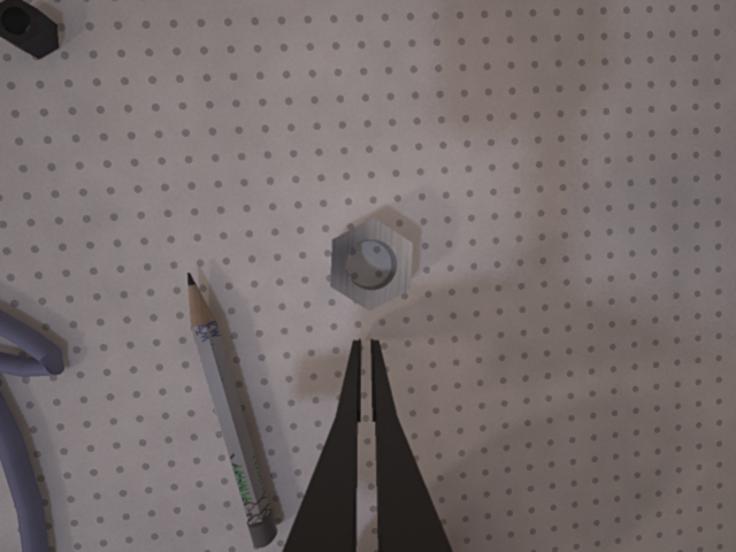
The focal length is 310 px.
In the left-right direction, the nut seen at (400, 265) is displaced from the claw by eleven millimetres to the right.
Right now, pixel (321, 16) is one hundred thirteen millimetres from the gripper tips.
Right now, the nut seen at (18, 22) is one hundred fifty-one millimetres from the gripper tips.
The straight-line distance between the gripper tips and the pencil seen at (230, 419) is fifty-one millimetres.
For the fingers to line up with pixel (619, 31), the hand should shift ninety-three millimetres to the right.
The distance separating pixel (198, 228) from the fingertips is seventy millimetres.
